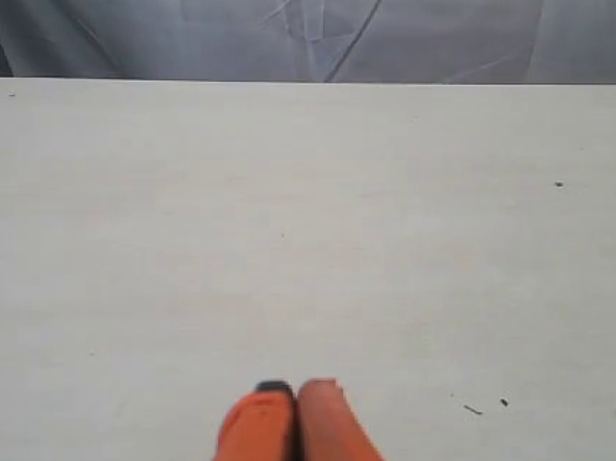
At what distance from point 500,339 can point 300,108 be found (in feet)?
1.024

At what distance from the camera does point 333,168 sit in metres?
0.543

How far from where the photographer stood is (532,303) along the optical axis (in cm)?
42.1

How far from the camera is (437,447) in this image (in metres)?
0.329

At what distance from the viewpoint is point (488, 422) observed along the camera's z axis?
1.125 feet

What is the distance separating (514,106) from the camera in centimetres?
65.9

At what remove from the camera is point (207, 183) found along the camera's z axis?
51.3cm

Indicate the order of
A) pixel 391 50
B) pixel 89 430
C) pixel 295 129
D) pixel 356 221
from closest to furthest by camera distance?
pixel 89 430 < pixel 356 221 < pixel 295 129 < pixel 391 50

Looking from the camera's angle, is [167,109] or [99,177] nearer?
[99,177]

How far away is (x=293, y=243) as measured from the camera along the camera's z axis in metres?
0.457

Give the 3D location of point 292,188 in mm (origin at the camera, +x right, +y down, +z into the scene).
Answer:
(-12, -30, 515)

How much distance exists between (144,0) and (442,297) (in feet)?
1.759

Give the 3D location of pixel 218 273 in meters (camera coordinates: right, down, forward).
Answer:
(-0.054, 0.026, 0.425)

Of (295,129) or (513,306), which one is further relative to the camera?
(295,129)

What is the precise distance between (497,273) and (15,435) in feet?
0.945

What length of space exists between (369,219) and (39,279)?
0.217 metres

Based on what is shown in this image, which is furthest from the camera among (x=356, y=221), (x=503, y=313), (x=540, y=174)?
(x=540, y=174)

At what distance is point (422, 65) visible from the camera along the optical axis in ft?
2.675

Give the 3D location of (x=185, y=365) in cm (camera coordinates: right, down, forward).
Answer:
(-6.3, 6.9, 36.1)

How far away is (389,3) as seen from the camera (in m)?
0.772

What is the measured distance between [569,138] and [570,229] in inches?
5.79

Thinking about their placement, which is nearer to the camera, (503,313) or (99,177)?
(503,313)

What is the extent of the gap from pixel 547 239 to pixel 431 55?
0.388 meters
